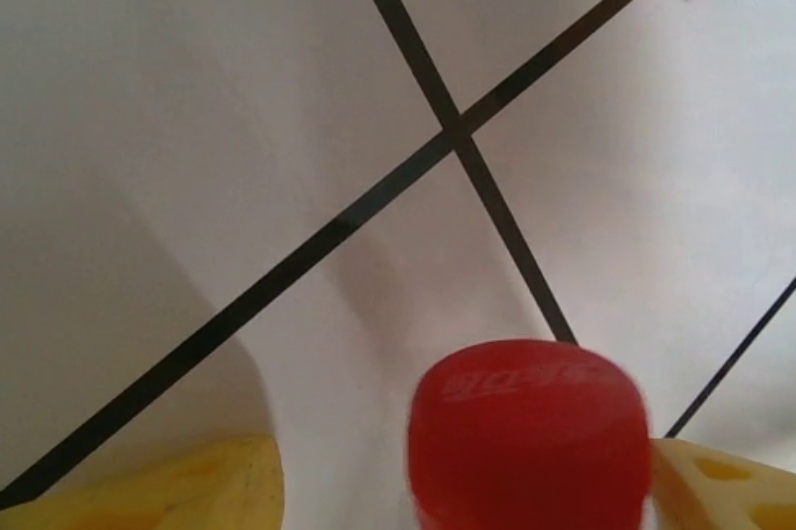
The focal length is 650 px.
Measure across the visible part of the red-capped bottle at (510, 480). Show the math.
Physical size ≈ 2.9 cm
Edge pixels: (409, 480), (651, 480)
Size in the image = 651 − 409 = 242 px
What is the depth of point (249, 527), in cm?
8.1
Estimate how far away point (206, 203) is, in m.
0.086
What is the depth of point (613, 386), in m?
0.080
